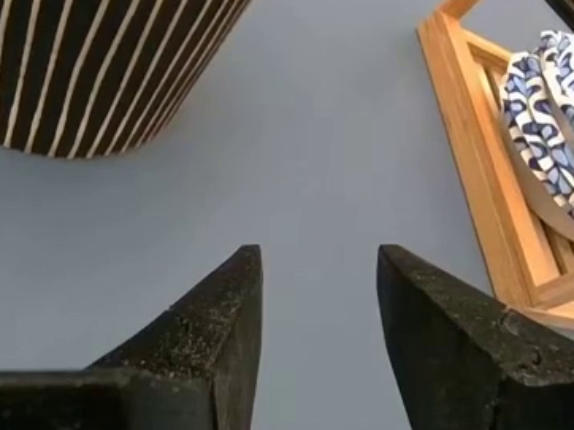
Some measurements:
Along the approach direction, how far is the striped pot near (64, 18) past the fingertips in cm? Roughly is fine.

6 centimeters forward.

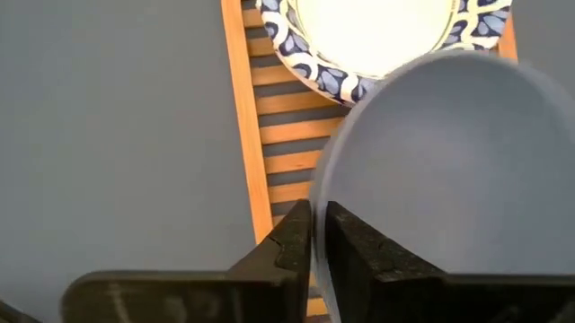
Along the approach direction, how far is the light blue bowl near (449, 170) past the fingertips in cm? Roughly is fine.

3 centimeters forward.

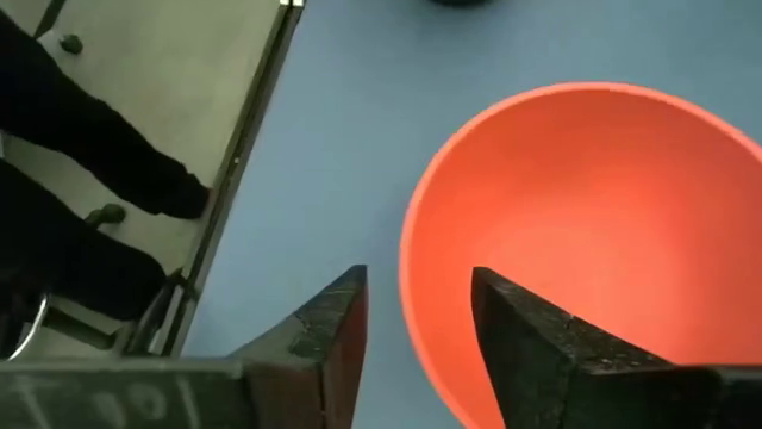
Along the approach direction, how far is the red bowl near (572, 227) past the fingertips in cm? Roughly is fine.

10 centimeters forward.

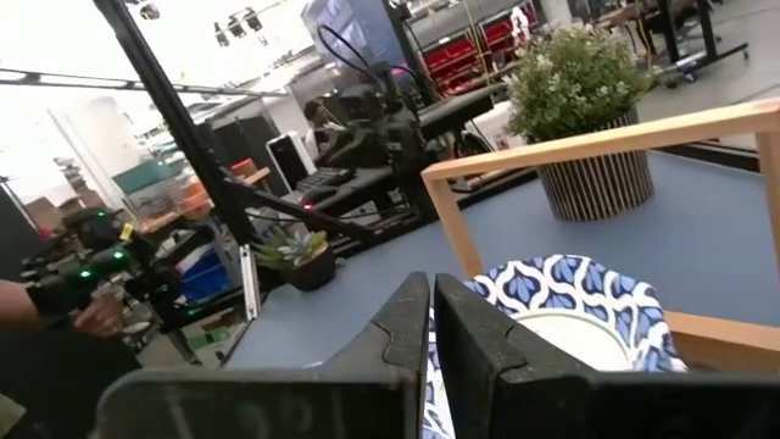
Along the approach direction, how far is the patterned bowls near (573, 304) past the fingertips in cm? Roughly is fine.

14 centimeters forward.

